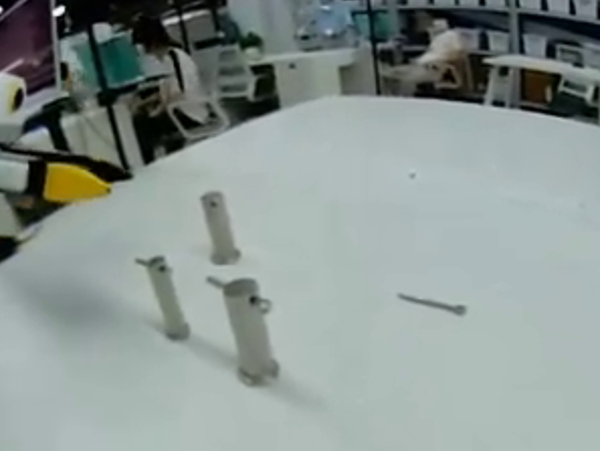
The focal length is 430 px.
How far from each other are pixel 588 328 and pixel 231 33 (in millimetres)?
6332

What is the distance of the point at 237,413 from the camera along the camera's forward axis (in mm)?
226

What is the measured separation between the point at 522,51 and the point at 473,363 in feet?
16.942

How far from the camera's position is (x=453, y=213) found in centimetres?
43.6

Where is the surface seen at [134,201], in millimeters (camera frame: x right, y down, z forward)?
(-239, -41, 595)

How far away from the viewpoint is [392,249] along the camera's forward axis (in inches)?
14.84

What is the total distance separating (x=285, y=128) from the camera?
87.5 centimetres

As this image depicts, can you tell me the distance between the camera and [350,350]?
10.45 inches

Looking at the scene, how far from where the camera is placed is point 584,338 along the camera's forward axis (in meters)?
0.246

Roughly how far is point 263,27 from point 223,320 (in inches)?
239.18

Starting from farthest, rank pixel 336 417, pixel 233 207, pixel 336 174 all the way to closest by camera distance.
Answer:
pixel 336 174 → pixel 233 207 → pixel 336 417

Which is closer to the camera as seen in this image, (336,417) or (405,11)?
(336,417)

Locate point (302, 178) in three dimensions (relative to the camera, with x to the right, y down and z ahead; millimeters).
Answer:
(4, -62, 572)

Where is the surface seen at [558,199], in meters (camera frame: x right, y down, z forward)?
(0.311, -0.046, 0.451)

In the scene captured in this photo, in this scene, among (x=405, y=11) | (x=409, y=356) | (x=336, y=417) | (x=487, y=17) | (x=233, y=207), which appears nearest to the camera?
(x=336, y=417)

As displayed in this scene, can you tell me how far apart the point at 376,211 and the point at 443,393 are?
0.257m

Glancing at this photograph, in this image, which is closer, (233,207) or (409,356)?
(409,356)

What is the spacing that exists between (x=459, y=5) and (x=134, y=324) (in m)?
5.411

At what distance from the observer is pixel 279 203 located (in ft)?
1.662

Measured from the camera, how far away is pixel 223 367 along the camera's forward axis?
263 mm

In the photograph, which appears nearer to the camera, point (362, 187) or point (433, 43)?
point (362, 187)

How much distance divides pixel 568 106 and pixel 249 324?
474.0cm

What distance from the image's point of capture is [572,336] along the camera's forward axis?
250 mm
